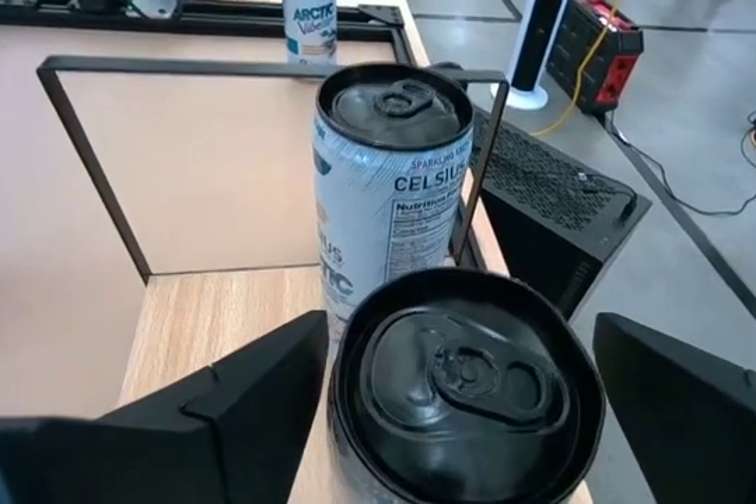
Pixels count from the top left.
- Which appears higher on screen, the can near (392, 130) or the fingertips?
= the can near (392, 130)
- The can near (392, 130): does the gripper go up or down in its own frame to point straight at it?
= up
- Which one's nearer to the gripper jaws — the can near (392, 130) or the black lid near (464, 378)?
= black lid
